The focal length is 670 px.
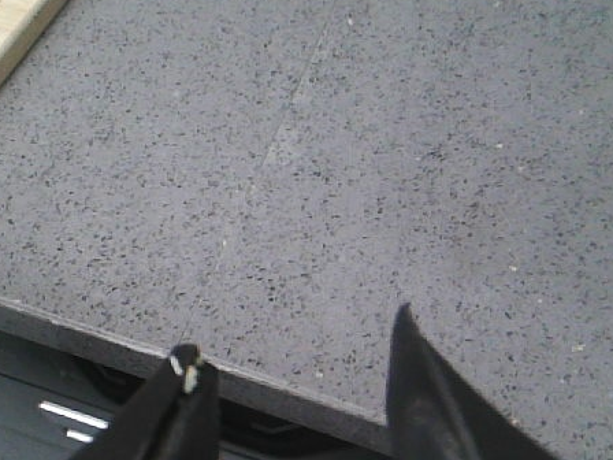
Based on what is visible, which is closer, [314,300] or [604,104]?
[314,300]

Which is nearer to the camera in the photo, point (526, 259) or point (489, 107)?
point (526, 259)

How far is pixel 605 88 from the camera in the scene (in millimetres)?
380

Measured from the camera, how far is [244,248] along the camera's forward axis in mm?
314

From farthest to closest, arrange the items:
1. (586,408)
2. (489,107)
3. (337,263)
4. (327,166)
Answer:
(489,107) → (327,166) → (337,263) → (586,408)

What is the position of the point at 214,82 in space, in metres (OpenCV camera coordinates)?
(-0.051, -0.082, 0.371)

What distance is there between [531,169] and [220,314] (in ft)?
0.571

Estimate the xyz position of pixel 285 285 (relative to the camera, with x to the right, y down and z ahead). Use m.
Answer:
(-0.010, 0.025, 0.305)

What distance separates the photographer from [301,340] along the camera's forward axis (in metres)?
0.291

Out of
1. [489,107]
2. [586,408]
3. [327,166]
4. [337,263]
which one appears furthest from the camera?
[489,107]

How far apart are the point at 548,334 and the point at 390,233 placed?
0.081 m

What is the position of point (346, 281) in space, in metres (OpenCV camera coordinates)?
(0.018, 0.023, 0.307)

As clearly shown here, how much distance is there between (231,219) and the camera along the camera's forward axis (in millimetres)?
323

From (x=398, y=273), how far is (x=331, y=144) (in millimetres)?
80

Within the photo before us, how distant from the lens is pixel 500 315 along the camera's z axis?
0.991ft

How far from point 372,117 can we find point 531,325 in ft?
0.439

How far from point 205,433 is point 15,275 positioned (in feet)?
0.755

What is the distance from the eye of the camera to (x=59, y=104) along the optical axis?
0.361 metres

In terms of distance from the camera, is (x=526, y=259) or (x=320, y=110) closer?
(x=526, y=259)

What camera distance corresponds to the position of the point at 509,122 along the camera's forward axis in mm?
363

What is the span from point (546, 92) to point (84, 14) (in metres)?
0.273

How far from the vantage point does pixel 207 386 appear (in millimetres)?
106

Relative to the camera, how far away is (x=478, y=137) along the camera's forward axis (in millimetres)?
356
